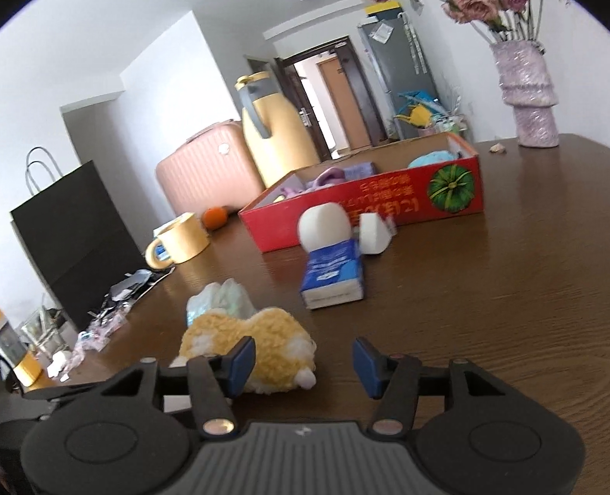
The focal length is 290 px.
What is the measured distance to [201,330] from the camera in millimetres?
188

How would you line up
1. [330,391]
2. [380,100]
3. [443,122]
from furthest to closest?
[380,100]
[443,122]
[330,391]

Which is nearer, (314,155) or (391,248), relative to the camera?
(391,248)

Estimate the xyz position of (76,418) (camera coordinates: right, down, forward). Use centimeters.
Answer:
(-5.9, 4.2, 4.6)

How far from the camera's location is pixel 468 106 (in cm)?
159.3

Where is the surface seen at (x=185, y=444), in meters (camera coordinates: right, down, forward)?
(-0.027, 0.043, 0.049)

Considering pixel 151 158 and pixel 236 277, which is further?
pixel 151 158

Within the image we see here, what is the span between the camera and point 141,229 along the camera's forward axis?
393.1cm

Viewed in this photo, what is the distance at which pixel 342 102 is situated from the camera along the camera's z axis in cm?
458.8

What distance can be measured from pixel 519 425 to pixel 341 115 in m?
5.28

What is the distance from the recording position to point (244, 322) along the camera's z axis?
7.34 inches

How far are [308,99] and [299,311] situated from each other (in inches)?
190.82

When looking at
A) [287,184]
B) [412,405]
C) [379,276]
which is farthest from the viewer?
[287,184]

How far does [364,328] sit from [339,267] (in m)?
0.06

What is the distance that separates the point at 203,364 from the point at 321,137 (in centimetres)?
488.9

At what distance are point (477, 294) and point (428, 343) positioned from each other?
0.06 metres

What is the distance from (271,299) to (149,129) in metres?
3.70

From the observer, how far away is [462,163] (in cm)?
28.3

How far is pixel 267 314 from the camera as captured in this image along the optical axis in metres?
0.19

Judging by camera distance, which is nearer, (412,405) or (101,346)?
(412,405)

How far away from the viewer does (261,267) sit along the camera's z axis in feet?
1.31

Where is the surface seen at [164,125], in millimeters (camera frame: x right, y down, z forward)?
(-1679, -1519, 2978)

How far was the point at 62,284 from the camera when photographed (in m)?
0.46
